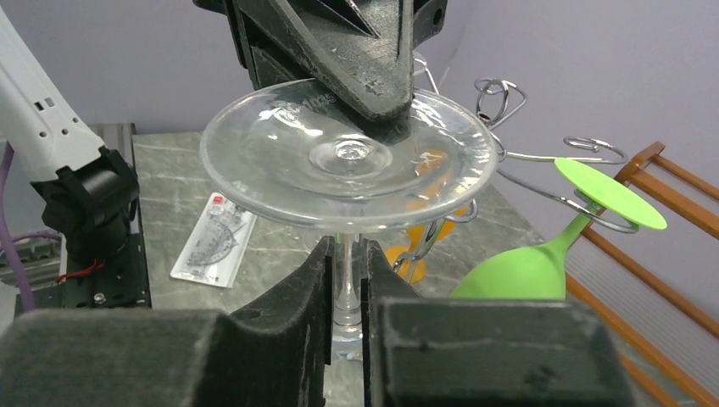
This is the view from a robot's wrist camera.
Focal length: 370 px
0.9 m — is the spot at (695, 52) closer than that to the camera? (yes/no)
Yes
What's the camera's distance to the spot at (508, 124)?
0.809 m
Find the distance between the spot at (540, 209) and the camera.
0.761 m
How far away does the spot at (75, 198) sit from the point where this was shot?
0.378 m
